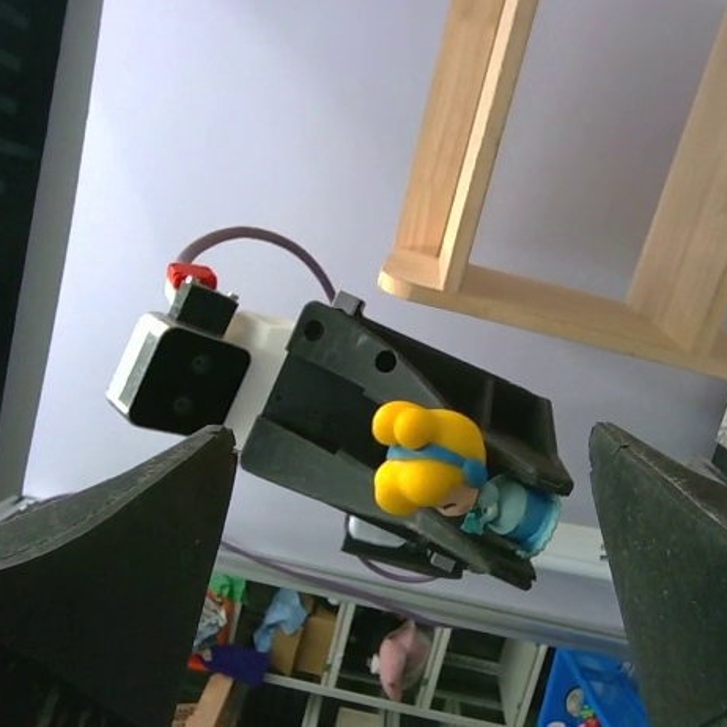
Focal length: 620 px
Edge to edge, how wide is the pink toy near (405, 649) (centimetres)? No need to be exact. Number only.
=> 25
